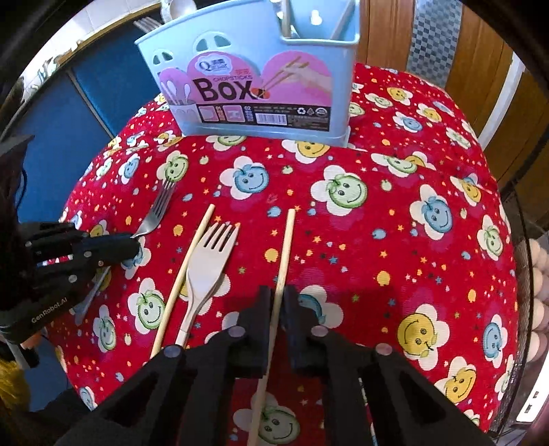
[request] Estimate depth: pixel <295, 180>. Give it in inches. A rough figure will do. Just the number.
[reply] 6
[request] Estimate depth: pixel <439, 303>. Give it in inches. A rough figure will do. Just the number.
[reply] 4
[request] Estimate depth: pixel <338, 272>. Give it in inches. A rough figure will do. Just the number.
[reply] 5
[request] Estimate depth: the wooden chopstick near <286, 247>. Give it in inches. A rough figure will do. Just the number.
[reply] 5
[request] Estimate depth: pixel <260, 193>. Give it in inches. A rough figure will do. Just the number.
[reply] 6
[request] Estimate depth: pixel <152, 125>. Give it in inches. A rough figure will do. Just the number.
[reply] 10
